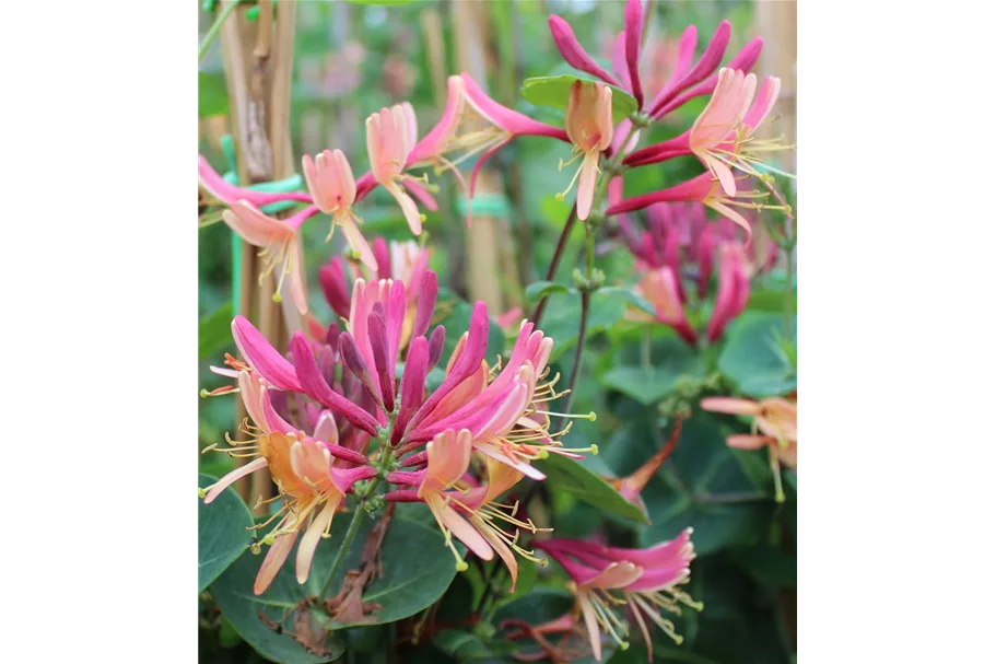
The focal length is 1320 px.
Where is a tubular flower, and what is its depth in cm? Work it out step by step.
Location: (292, 481)
Edges: (250, 374), (305, 580)
Span in the image = sqrt((305 - 250)^2 + (580 - 374)^2) = 213 px
True span: about 5.4 cm
Distance from the camera = focal length * true span / span in the image = 1320 * 5.4 / 213 = 33.5 cm
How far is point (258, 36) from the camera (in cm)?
40.9
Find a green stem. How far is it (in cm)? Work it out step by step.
Location: (348, 539)
Edges: (323, 596), (377, 476)
Span in the image = sqrt((377 - 323)^2 + (596 - 476)^2) = 132 px
True span: about 3.5 cm
Distance from the camera = focal length * true span / span in the image = 1320 * 3.5 / 132 = 35.0 cm
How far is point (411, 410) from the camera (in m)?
0.344
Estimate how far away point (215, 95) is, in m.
0.443
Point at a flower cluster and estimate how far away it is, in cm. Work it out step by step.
Location: (393, 418)
Edges: (225, 392), (596, 451)
Span in the image = sqrt((596 - 225)^2 + (451 - 392)^2) = 376 px
True span: about 9.8 cm
Distance from the camera = focal length * true span / span in the image = 1320 * 9.8 / 376 = 34.4 cm
